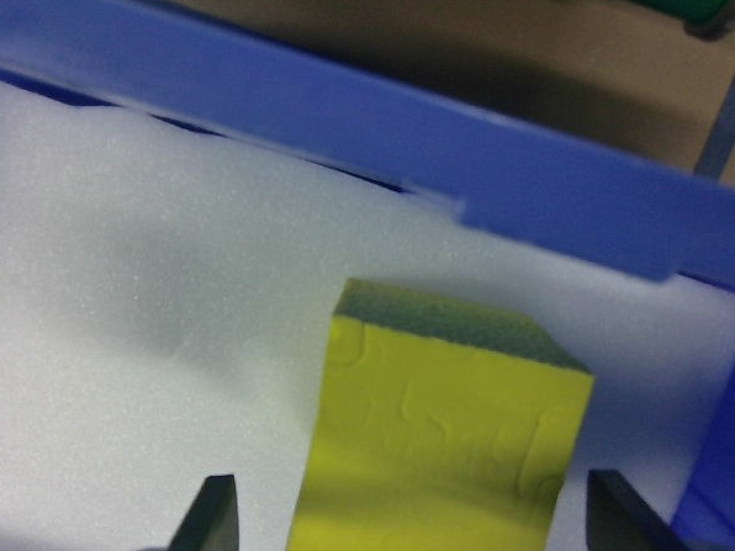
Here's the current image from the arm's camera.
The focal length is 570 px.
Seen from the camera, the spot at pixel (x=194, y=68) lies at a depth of 0.078 meters.
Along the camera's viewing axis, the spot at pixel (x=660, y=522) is 0.117 meters out.
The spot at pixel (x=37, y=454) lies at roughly 0.201 meters from the camera.
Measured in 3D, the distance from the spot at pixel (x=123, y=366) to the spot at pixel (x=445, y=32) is 0.161 meters.
